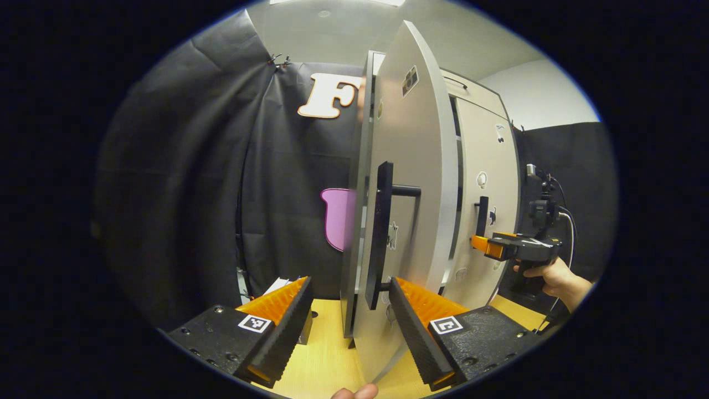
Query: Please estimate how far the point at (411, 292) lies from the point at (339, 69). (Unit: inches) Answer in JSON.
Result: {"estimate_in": 38.2}
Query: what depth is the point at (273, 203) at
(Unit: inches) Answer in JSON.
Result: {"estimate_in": 23.5}
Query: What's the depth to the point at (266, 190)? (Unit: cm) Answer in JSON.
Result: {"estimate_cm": 57.9}
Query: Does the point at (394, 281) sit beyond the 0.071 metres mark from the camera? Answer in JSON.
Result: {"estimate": true}
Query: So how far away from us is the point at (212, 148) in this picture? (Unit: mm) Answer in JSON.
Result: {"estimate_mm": 371}
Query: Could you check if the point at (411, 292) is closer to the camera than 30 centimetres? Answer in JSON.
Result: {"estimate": true}
